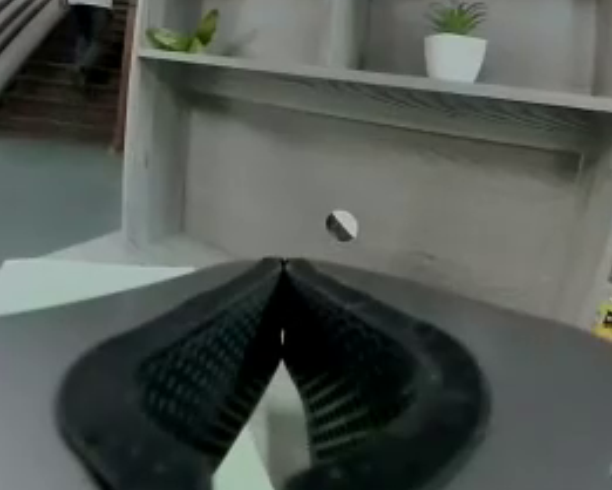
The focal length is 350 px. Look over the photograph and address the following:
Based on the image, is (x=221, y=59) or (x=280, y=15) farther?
(x=280, y=15)

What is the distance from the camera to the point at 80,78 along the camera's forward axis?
8.864 feet

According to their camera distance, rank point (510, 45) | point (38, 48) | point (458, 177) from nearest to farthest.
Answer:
point (510, 45) → point (458, 177) → point (38, 48)

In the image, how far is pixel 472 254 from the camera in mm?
476

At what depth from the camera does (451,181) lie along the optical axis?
0.447 meters

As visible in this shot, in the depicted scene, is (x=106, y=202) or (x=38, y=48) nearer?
(x=106, y=202)

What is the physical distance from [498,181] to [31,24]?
415.8 cm

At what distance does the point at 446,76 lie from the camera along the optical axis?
31.9 cm

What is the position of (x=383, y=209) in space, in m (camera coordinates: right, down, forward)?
(0.108, -0.046, 0.503)

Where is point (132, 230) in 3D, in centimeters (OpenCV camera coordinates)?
(-28.7, -0.9, 57.4)

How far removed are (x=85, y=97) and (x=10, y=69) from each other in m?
0.823

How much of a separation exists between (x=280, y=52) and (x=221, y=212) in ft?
0.978

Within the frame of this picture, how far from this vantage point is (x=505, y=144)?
39.8 centimetres

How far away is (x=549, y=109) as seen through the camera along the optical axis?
0.350 m

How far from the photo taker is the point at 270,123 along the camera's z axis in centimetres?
52.1

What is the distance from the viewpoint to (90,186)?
192.3cm

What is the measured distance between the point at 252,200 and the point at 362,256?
0.199 meters

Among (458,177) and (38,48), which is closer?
(458,177)

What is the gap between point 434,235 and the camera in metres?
0.487

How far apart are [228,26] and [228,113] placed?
0.149 metres

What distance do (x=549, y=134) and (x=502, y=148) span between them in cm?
5.9

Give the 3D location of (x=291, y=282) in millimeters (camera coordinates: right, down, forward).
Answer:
(-4, 11, 112)

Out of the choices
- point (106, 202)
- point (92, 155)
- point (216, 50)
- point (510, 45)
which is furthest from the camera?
point (92, 155)
